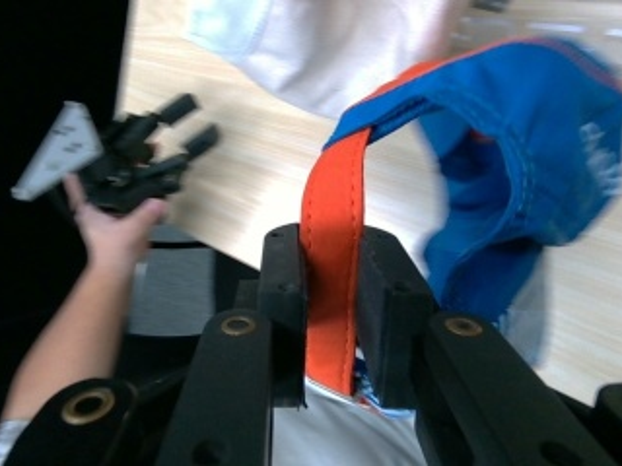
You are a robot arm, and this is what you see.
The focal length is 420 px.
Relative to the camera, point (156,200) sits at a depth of 15.8 inches.
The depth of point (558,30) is 11.7 inches.
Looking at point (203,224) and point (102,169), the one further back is point (203,224).
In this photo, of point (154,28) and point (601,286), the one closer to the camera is point (601,286).
